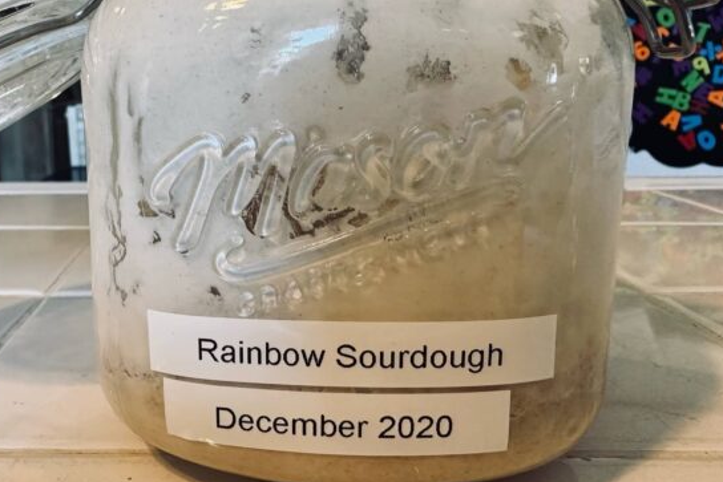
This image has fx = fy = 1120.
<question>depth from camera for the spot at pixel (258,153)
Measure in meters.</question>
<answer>0.221 metres</answer>
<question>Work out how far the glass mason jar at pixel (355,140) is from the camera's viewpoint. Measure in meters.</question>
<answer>0.217 metres</answer>
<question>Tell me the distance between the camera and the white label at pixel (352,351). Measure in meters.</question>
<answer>0.223 metres</answer>
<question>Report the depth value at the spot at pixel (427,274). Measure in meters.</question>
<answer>0.221 metres</answer>
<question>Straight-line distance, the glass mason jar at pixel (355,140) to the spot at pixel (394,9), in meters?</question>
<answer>0.026 metres</answer>
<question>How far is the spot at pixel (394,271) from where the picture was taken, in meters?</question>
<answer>0.220 metres</answer>
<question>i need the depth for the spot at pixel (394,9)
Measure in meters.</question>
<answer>0.216 metres</answer>
